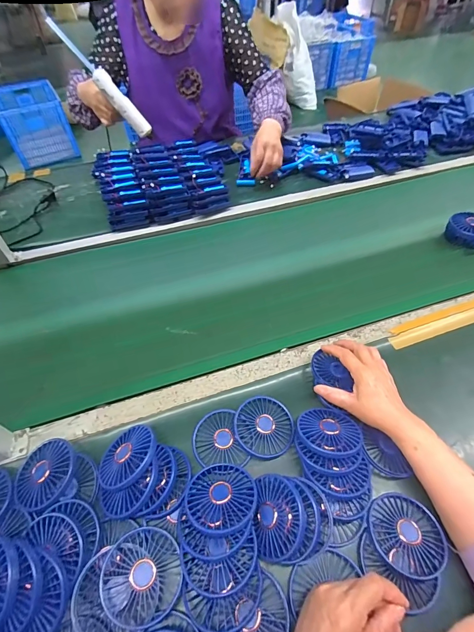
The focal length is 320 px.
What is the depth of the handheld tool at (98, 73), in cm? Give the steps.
Opposite edges: (42, 8), (148, 136)
Physical size parallel to the image plane: about 41.7 cm
Size in pixels = sqrt((148 - 42)^2 + (136 - 8)^2) = 166 px
Distance = focal length * physical size / size in pixels = 320 * 41.7 / 166 = 80.4 cm
